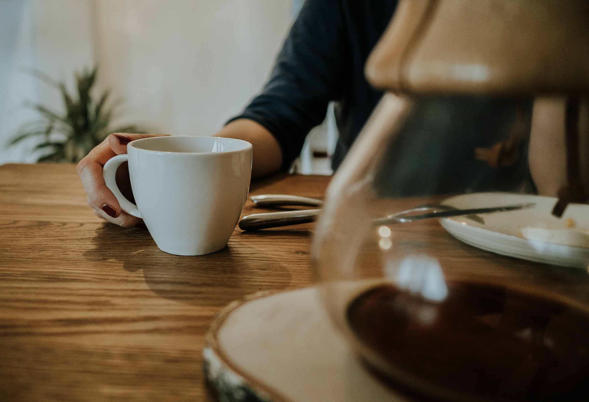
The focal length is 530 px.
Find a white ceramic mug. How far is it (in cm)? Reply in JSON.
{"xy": [185, 189], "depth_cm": 33.4}
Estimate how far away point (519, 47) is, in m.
0.201
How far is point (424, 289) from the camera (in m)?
0.248
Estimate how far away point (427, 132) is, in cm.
23.3
